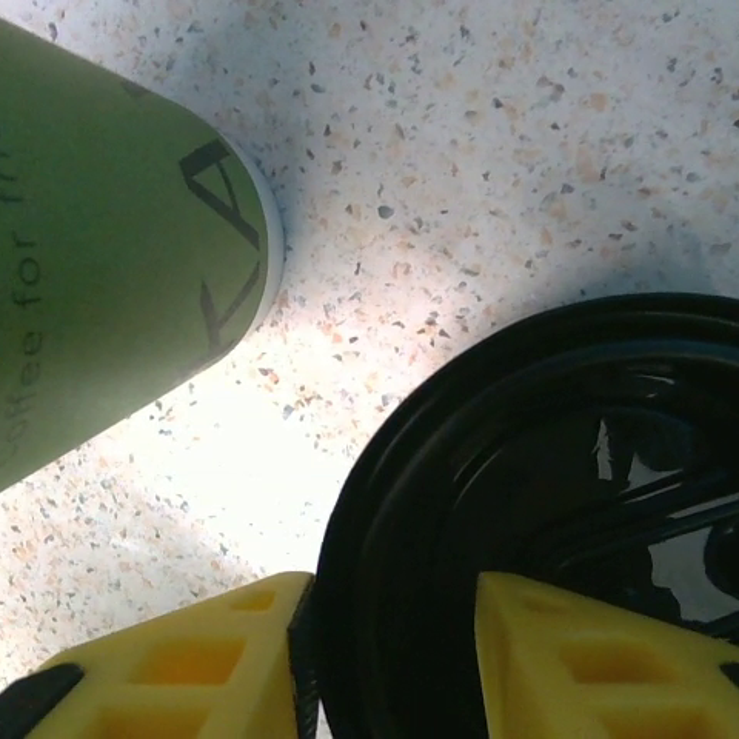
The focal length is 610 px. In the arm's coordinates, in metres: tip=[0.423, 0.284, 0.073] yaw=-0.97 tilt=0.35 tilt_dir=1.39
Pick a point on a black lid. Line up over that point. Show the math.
Black lid: at (631, 508)
Spot straight below the gripper: (409, 568)
Gap right in the image ≈ 0.038 m
Gap up in the image ≈ 0.004 m
Image right, in the arm's axes = (cos(yaw), sin(yaw)) = (cos(-0.97), sin(-0.97)) = (0.565, -0.825)
Image up, in the arm's axes = (-sin(yaw), cos(yaw)) = (0.825, 0.565)
Move = gap right × image right + gap up × image up = 0.038 × (0.565, -0.825) + 0.004 × (0.825, 0.565) = (0.025, -0.029) m
Target = tip + move = (0.423, 0.284) + (0.025, -0.029) = (0.448, 0.255) m
Length of the move = √(0.025² + (-0.029)²) = 0.038 m
Lined up before the move (within 0.02 m)? 0.038 ≥ 0.02, so no
